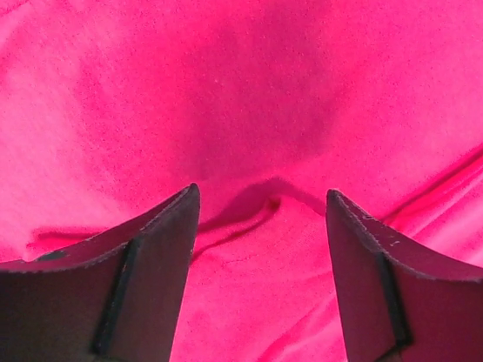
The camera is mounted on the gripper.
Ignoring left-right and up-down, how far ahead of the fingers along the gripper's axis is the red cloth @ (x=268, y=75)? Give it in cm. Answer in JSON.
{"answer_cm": 4.2}
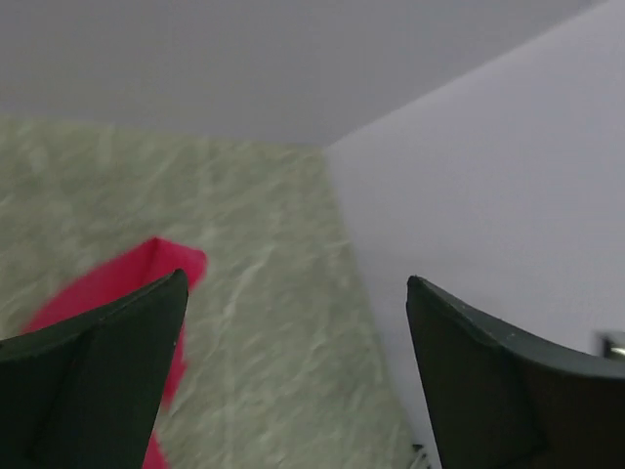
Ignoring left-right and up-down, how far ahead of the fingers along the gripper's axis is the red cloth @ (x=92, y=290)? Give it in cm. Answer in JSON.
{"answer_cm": 12.0}
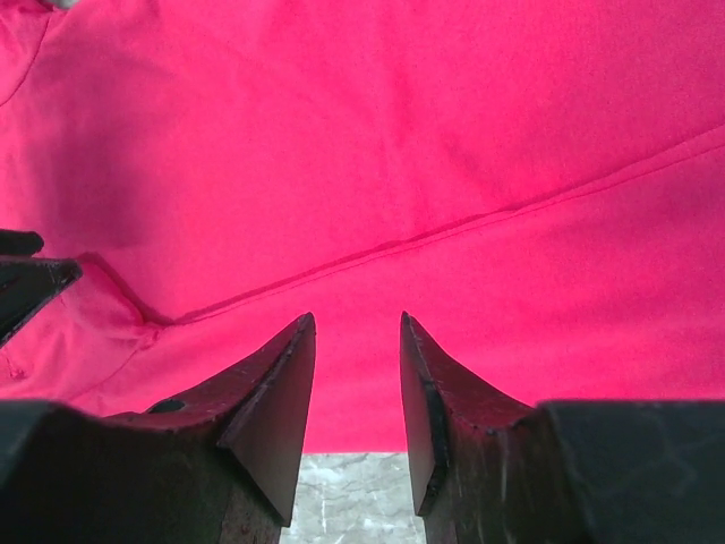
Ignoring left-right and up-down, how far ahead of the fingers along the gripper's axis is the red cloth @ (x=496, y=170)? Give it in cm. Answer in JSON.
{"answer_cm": 9.1}
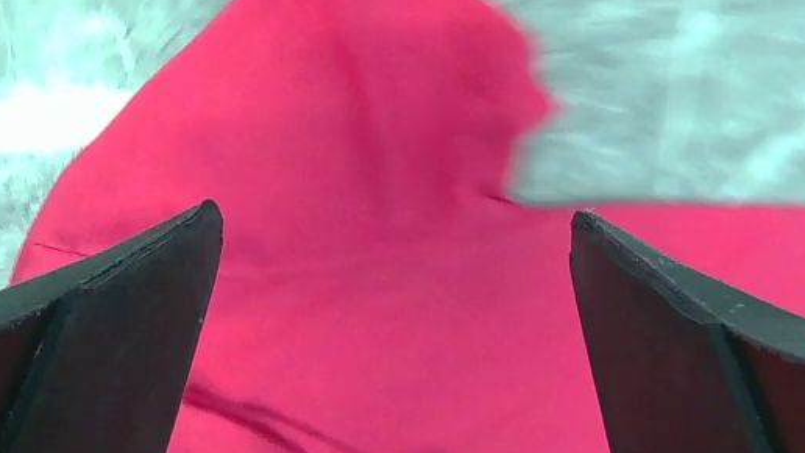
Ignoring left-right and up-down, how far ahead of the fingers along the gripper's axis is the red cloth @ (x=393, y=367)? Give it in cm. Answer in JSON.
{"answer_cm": 2.0}
